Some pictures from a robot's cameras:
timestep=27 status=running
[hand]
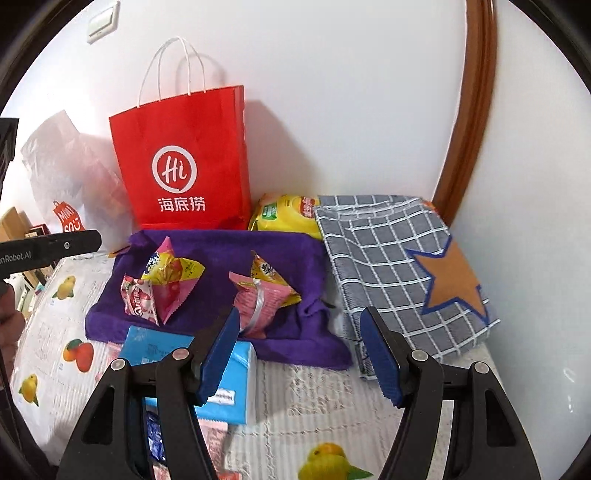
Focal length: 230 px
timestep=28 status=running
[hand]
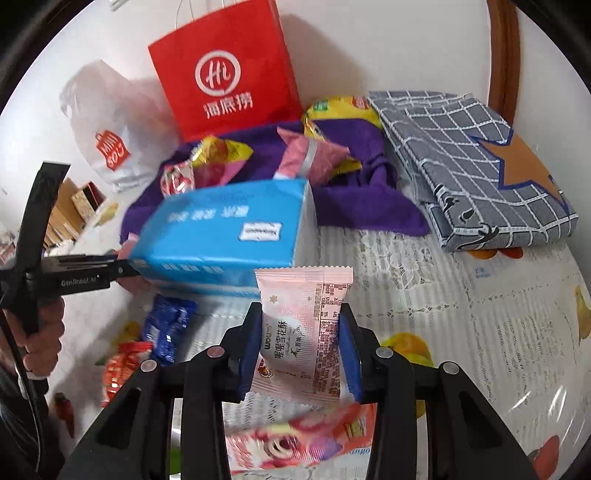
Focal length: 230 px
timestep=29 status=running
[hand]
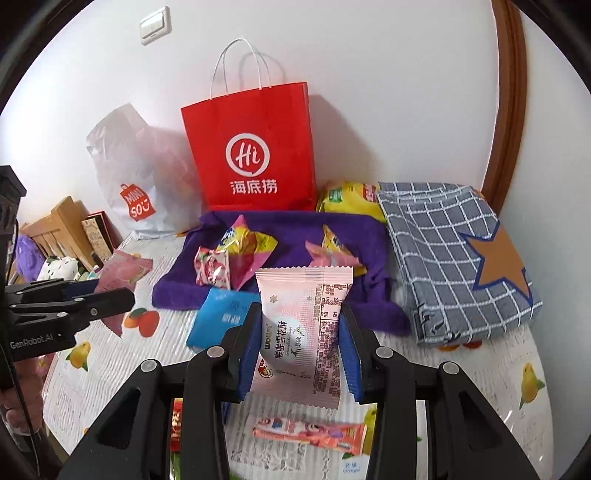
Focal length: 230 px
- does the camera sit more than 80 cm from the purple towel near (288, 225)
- Nope.
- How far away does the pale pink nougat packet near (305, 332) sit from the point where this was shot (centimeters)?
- Looking through the camera, the pale pink nougat packet near (305, 332) is about 10.8 cm away.
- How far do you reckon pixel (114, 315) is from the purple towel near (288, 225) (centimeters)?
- distance from pixel (114, 315) to the purple towel near (288, 225) is roughly 35.2 cm
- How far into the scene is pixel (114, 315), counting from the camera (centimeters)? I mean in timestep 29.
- Measured from the camera, pixel (114, 315) is 11.7 cm away.
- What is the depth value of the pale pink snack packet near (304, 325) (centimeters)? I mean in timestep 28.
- The distance between the lens and the pale pink snack packet near (304, 325) is 10.8 cm.
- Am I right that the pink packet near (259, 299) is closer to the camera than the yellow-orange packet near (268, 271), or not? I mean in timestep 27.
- Yep.
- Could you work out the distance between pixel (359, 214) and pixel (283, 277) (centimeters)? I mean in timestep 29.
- Going straight from pixel (359, 214) to pixel (283, 277) covers 32.6 cm.
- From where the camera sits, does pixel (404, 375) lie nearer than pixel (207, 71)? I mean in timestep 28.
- Yep.
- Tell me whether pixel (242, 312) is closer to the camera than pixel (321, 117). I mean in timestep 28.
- Yep.
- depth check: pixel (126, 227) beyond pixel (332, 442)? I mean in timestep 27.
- Yep.
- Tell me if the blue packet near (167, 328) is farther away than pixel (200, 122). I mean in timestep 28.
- Nope.
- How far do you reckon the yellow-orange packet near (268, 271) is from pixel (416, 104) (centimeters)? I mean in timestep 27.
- The distance from the yellow-orange packet near (268, 271) to pixel (416, 104) is 43.9 cm.
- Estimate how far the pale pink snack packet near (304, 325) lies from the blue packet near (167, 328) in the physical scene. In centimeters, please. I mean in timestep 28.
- Measured point to point, the blue packet near (167, 328) and the pale pink snack packet near (304, 325) are 11.8 cm apart.
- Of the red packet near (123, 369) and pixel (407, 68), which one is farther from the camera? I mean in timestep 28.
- Of pixel (407, 68) and the red packet near (123, 369), the more distant from the viewpoint is pixel (407, 68).
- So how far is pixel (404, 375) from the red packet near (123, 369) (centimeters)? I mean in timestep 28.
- The distance from pixel (404, 375) to the red packet near (123, 369) is 19.1 cm.
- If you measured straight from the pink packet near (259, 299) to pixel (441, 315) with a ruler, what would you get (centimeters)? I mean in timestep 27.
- The pink packet near (259, 299) and pixel (441, 315) are 26.2 cm apart.
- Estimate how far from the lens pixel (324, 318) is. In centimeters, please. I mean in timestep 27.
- From the lens, pixel (324, 318) is about 26.8 cm away.
